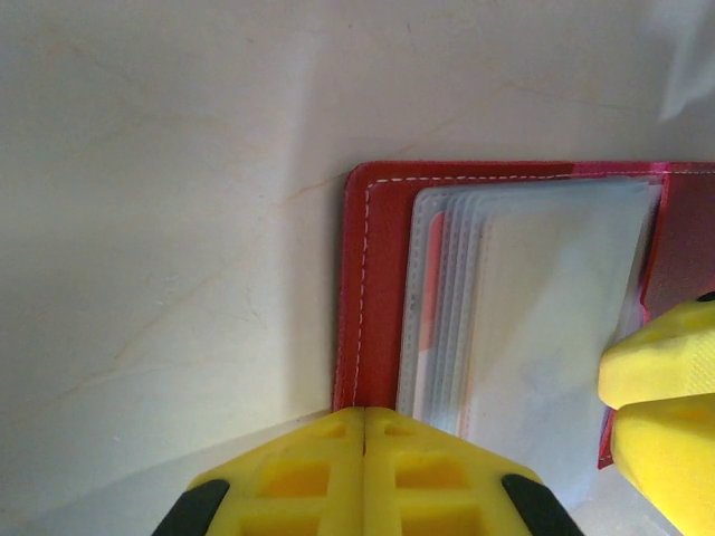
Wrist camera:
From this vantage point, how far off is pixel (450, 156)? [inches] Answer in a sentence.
Along the camera's viewing axis, pixel (450, 156) is 3.5 in out.
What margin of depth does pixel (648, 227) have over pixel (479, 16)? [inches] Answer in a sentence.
The depth of pixel (648, 227) exceeds that of pixel (479, 16) by 1.8 in.
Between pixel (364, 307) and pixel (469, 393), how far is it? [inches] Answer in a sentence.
The distance of pixel (469, 393) from pixel (364, 307) is about 1.3 in.
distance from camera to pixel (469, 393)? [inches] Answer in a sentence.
Pixel (469, 393) has a depth from the camera of 3.8 in.
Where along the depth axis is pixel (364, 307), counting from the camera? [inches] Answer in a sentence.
The scene depth at pixel (364, 307) is 3.2 in.
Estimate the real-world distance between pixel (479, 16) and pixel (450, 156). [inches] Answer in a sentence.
Going straight from pixel (479, 16) to pixel (450, 156) covers 1.0 in.
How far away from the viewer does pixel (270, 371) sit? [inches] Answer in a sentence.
The distance between the lens and pixel (270, 371) is 3.2 in.
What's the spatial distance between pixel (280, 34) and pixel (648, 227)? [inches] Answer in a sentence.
distance from pixel (280, 34) to pixel (648, 227) is roughly 4.6 in
